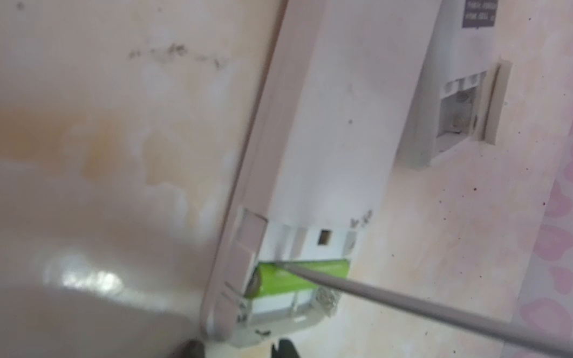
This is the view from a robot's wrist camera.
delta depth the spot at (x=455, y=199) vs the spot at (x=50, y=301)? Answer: 179 mm.
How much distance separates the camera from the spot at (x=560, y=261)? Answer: 642 mm.
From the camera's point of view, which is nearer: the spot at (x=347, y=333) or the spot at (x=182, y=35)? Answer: The spot at (x=182, y=35).
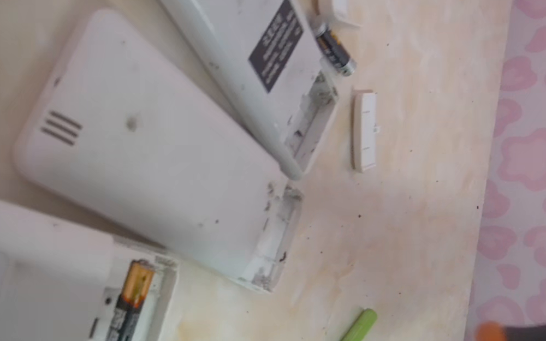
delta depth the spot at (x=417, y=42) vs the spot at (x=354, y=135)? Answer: 79 mm.
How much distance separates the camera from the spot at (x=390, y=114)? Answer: 304 mm.
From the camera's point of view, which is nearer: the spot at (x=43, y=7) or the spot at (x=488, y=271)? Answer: The spot at (x=43, y=7).
